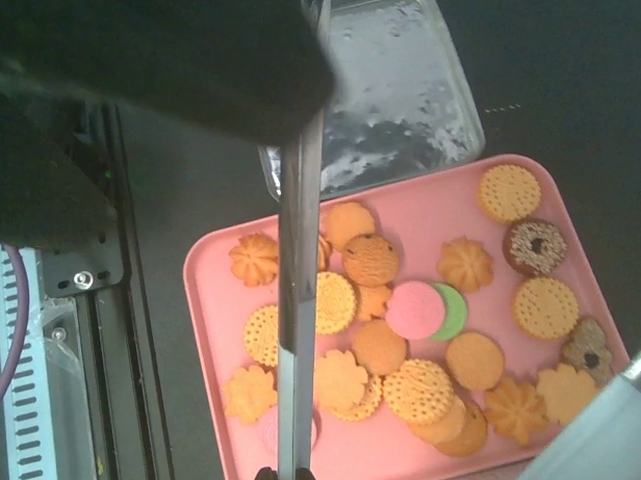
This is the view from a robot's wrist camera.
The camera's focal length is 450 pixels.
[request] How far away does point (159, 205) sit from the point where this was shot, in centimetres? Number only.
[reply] 38.1
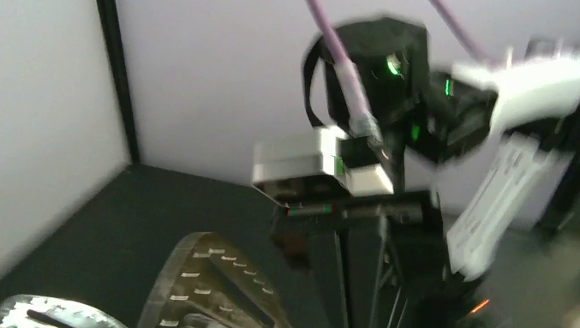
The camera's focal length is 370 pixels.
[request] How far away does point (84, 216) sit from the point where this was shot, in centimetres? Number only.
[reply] 80.5
